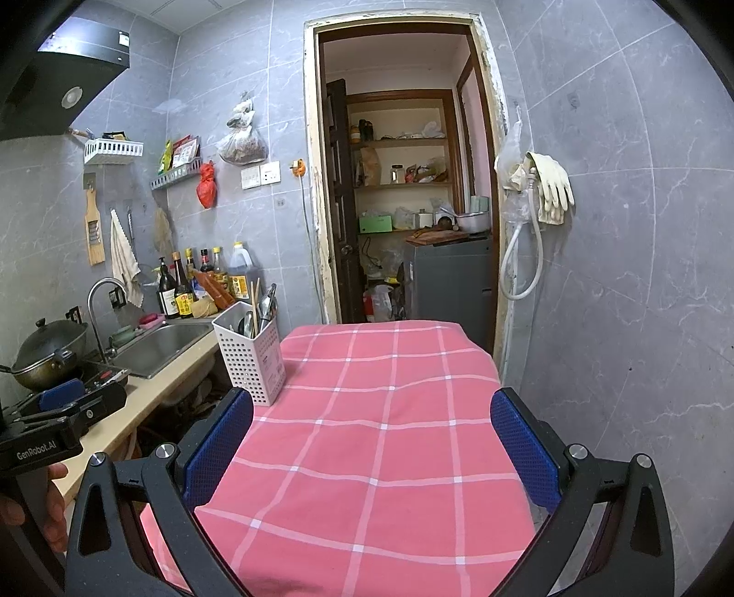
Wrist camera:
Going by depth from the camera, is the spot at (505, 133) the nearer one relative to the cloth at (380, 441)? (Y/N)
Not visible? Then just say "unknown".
N.
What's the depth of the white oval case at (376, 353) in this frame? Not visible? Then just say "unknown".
unknown
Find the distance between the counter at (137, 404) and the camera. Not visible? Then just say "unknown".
Approximately 43.1cm.
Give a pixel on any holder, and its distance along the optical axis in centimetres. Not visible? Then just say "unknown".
(251, 362), 43.9cm
